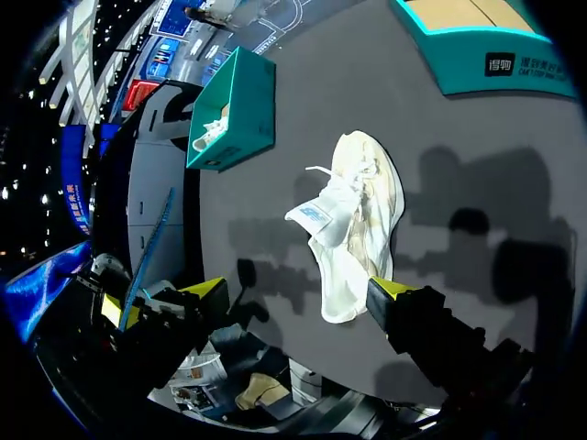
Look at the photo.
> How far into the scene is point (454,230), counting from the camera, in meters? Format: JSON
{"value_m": 0.214}
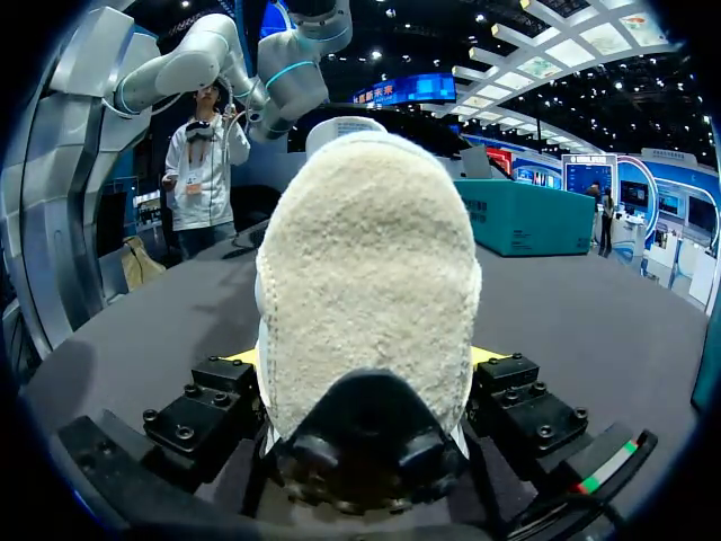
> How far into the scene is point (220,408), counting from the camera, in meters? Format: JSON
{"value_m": 0.051}
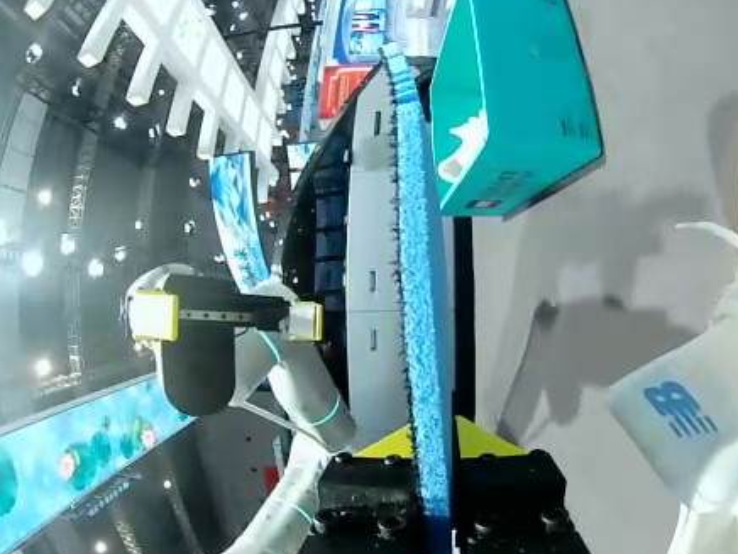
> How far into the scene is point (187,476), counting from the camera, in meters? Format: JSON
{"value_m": 5.749}
